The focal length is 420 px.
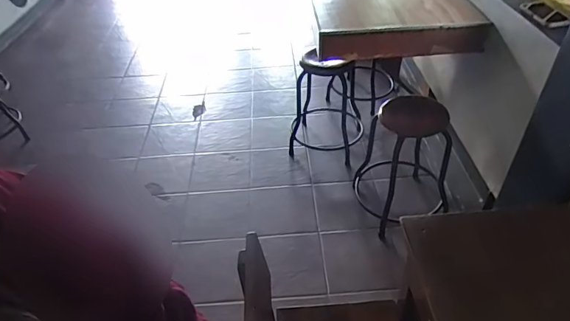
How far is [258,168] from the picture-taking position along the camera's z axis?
207.4 centimetres

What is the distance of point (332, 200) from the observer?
1.884m

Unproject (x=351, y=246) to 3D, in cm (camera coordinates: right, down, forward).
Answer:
(27.4, 35.6, 172.1)

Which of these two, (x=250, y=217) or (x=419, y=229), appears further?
(x=250, y=217)

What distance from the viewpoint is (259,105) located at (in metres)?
2.582

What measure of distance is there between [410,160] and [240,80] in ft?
4.232

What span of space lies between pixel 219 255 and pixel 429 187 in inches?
41.16

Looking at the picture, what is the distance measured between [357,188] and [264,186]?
438 millimetres

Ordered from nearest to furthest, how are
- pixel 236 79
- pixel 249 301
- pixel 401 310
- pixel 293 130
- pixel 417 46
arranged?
pixel 249 301 → pixel 401 310 → pixel 417 46 → pixel 293 130 → pixel 236 79

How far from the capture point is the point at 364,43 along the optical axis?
146.0cm

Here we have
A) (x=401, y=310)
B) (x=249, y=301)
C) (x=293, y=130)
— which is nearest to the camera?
(x=249, y=301)

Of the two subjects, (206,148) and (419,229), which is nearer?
(419,229)

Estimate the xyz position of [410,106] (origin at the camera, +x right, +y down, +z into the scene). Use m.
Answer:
(0.481, -0.206, 1.599)

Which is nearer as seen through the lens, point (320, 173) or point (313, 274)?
point (313, 274)

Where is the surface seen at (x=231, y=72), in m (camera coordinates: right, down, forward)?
(-0.353, -0.582, 2.777)

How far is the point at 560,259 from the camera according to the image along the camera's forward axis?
87.4 centimetres

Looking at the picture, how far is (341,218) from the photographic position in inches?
71.15

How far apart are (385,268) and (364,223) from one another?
270 mm

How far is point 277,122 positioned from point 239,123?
219 mm

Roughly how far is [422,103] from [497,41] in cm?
32.5

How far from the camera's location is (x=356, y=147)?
2.058 metres

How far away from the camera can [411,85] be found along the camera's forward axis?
224.4 cm

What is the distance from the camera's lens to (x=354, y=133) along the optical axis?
7.200 feet
